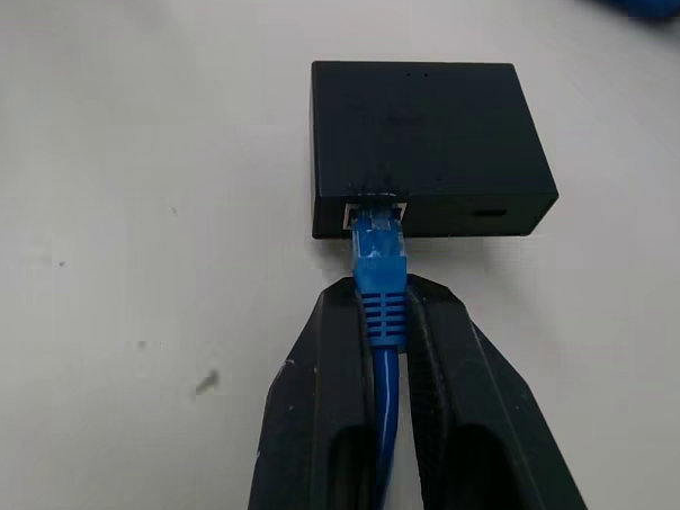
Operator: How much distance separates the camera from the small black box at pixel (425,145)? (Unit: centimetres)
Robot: Approx. 9.8 centimeters.
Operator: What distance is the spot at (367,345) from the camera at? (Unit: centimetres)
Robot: Approx. 7.2 centimeters.
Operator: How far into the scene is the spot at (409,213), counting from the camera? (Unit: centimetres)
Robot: Approx. 9.8 centimeters.
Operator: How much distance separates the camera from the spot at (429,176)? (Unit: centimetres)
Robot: Approx. 9.5 centimeters.
